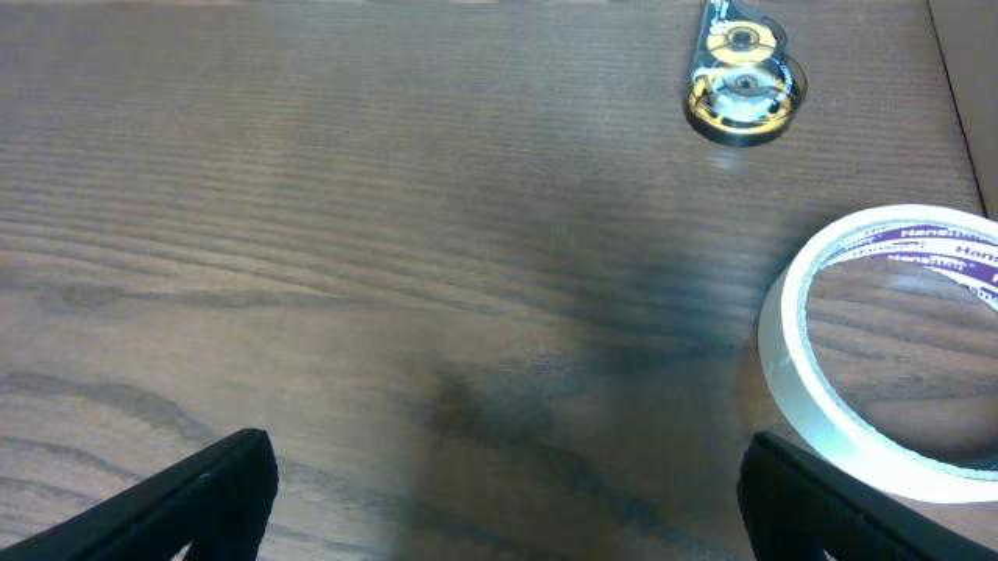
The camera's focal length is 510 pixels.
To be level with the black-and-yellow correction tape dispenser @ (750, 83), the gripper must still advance 0.157 m.
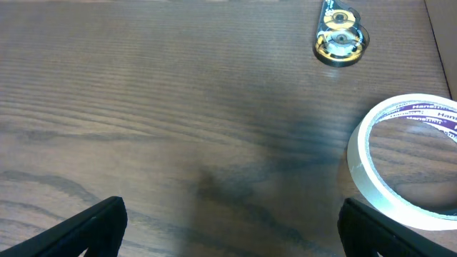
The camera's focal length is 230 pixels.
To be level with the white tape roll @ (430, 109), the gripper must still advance 0.086 m.
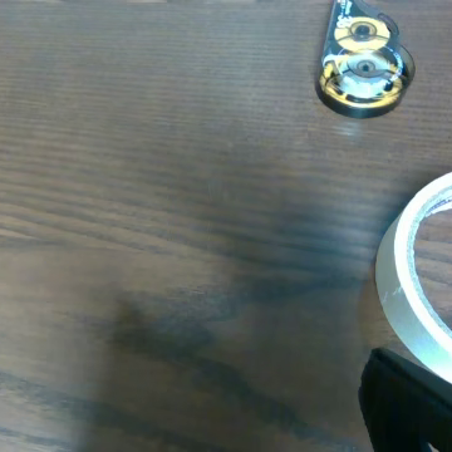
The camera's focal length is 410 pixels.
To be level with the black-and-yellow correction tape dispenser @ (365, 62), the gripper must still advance 0.159 m.
